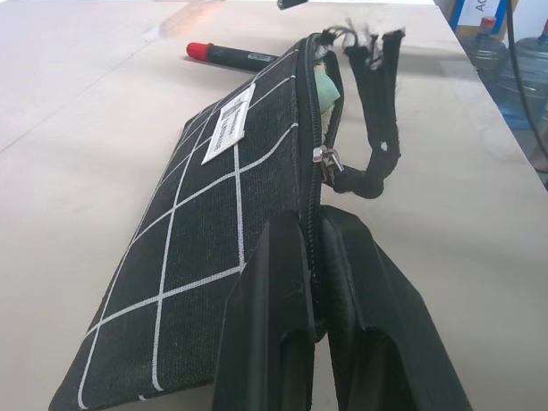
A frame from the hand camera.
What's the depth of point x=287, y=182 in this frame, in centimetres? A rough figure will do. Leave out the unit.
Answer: 11
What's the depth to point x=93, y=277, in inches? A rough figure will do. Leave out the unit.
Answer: 7
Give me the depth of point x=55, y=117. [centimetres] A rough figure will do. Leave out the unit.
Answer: 31
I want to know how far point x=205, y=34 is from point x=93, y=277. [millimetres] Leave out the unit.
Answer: 381
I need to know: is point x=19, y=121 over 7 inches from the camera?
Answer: Yep.
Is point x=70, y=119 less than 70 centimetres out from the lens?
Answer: Yep.
